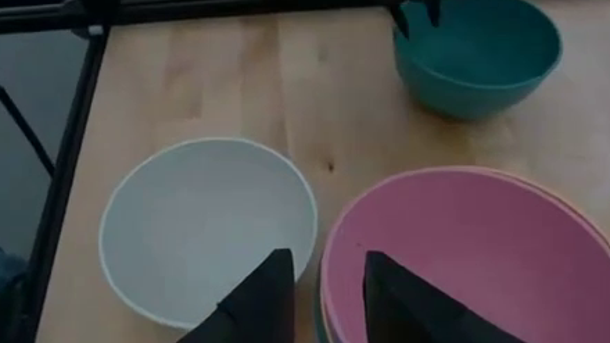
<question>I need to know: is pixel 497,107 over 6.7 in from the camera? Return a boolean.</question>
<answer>true</answer>
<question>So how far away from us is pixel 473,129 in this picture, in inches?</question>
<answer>17.8 in</answer>
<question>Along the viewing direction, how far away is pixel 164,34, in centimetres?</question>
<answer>54.5 cm</answer>
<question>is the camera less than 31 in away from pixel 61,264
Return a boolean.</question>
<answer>true</answer>
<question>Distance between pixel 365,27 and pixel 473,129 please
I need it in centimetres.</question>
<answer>18.9 cm</answer>
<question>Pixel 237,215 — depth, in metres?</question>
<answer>0.361 m</answer>
